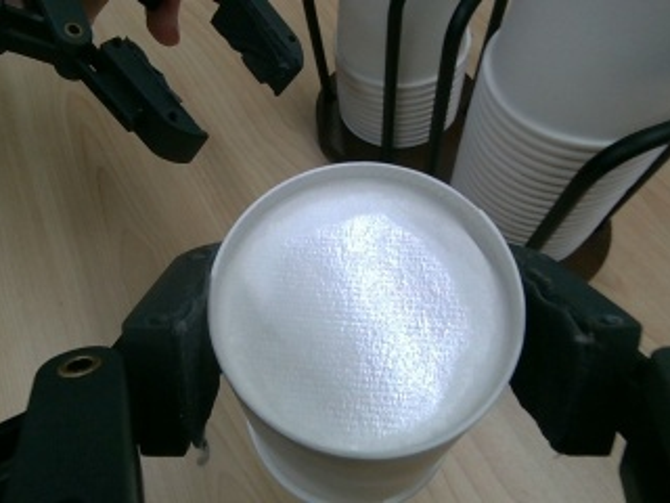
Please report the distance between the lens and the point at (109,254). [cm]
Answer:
28 centimetres, roughly.
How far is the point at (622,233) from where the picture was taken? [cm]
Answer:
Maybe 26 centimetres.
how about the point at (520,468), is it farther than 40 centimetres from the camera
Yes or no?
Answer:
No
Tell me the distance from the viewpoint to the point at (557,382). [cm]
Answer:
Approximately 8 centimetres.
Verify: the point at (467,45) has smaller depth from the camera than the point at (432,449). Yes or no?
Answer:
No
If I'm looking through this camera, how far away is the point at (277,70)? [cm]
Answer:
19 centimetres or so.
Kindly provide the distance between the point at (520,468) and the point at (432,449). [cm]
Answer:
Approximately 17 centimetres.
